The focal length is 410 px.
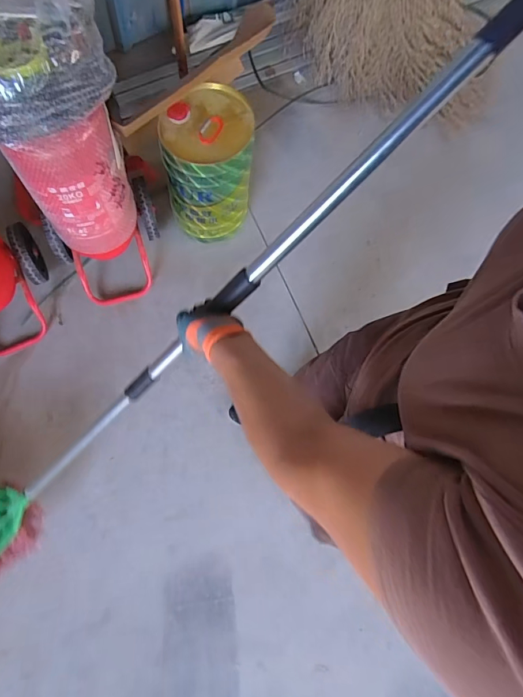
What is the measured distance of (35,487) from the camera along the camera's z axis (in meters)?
0.905

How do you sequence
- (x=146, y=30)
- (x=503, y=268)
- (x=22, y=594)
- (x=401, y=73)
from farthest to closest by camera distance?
(x=401, y=73), (x=146, y=30), (x=22, y=594), (x=503, y=268)

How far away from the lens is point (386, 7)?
4.947 feet

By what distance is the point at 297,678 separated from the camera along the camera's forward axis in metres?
1.218

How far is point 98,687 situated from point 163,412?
82.5cm

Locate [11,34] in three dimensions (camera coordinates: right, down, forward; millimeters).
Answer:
(-487, -605, 704)

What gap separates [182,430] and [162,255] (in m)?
0.613

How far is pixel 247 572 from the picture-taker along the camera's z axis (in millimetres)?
1286

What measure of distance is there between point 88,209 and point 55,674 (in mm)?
1369

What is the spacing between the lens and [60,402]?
1308mm

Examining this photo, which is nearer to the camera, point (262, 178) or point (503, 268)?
point (503, 268)

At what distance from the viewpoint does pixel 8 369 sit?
1295 millimetres

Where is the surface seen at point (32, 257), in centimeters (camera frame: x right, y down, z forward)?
(-77.5, -30.5, 123.7)

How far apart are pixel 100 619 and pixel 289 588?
598mm

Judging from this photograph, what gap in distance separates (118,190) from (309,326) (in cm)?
76.1

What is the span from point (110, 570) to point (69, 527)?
18.9cm

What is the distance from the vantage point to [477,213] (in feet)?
5.427

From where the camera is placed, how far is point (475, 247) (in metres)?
1.654

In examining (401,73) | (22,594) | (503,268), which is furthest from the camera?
(401,73)

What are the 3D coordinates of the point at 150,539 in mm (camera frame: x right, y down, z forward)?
(-369, 607, 1247)

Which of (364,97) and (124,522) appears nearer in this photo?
(124,522)

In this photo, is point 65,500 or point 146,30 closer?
point 65,500

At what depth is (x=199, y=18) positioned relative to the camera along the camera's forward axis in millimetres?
1528
